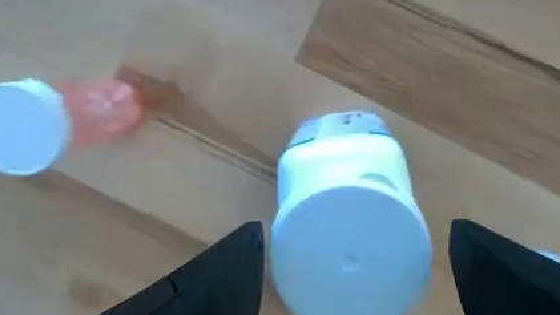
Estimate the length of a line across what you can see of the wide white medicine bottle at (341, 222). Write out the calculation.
Physical size ≈ 3.5 cm
Opposite edges: (273, 222), (426, 222)
Size in the image = 426 − 273 = 153 px
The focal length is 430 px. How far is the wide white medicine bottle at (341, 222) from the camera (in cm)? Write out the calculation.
Distance = focal length × physical size / size in the image = 430 × 3.5 / 153 = 9.8 cm
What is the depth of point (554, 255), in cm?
19.1
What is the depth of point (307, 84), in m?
0.175
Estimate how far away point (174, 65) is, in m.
0.174
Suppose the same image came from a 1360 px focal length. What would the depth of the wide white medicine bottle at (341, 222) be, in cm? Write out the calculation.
Distance = focal length × physical size / size in the image = 1360 × 3.5 / 153 = 31.1 cm
